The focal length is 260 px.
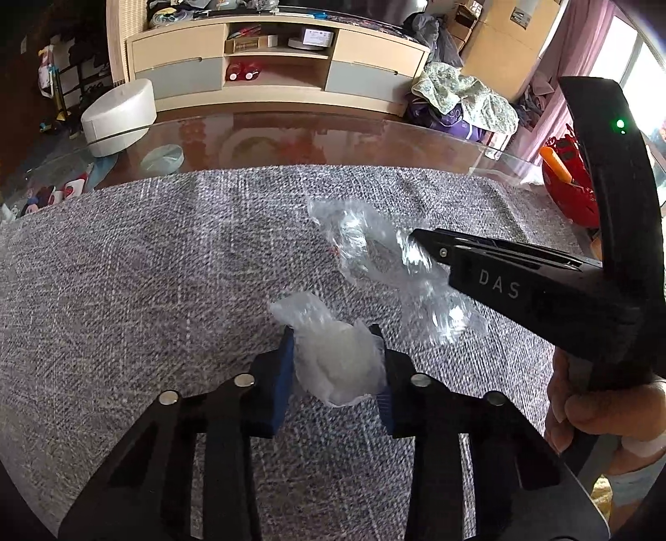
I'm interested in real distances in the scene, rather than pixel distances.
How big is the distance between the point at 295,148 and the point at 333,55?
3.633 ft

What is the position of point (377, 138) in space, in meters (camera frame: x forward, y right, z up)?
(0.262, 0.049, 0.146)

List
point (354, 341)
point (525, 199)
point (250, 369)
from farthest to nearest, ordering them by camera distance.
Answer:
point (525, 199) → point (354, 341) → point (250, 369)

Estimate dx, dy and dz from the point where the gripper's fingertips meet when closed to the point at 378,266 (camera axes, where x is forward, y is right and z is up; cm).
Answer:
(2.1, 2.7, 3.6)

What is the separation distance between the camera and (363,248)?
155 mm

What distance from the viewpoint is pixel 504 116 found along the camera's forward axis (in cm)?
105.3

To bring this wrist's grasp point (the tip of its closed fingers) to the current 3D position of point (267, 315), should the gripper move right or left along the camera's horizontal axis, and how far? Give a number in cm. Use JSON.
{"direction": "left", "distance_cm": 3.4}

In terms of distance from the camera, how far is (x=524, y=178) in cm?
33.0

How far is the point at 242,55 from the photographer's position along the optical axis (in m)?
0.882

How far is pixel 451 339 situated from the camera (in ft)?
0.474

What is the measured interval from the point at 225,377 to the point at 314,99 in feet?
4.389

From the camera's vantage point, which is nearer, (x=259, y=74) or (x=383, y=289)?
(x=383, y=289)

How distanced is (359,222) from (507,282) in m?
0.106

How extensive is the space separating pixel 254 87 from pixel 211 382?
4.254 ft

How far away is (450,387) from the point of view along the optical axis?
127 millimetres

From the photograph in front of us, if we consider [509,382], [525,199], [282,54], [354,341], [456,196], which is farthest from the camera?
[282,54]

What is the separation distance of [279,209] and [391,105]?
1366mm

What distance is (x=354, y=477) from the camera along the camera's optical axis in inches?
3.68

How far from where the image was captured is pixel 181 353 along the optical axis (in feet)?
0.352

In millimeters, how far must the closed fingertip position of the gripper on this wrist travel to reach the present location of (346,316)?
13

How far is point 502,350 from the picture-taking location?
0.485ft

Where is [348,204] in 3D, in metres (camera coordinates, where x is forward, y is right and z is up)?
(0.175, 0.010, 0.044)

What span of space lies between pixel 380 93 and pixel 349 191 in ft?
4.200

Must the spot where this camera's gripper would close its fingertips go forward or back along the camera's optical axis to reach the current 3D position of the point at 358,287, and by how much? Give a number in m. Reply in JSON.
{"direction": "forward", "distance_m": 0.020}

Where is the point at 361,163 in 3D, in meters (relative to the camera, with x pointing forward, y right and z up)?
(0.224, 0.026, 0.097)

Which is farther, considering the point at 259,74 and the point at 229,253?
the point at 259,74
